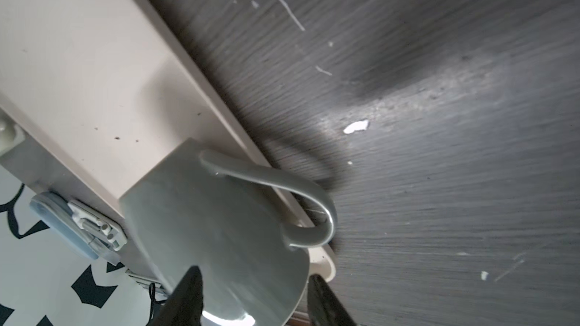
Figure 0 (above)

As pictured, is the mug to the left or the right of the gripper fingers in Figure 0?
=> Left.
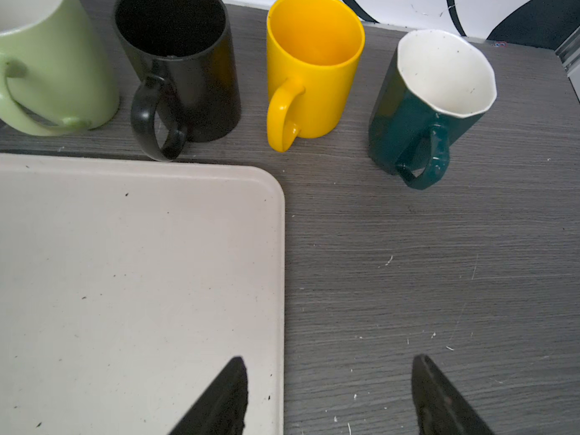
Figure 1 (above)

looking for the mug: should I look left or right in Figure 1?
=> Right.
